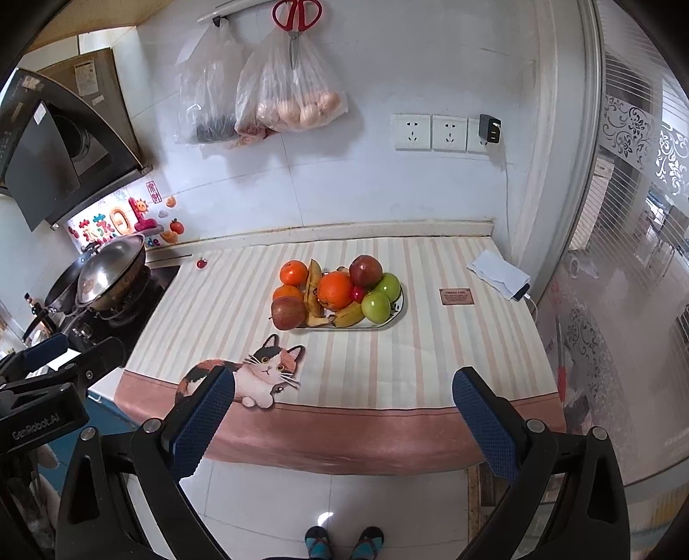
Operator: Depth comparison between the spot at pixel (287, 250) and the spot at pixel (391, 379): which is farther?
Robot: The spot at pixel (287, 250) is farther.
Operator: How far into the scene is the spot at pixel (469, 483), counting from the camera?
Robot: Approximately 82.2 cm.
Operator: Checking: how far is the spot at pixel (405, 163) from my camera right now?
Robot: Depth: 58.6 cm.
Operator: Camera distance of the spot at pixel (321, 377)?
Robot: 46.2 cm.
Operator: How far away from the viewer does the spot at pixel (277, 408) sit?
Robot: Depth: 42.7 cm.
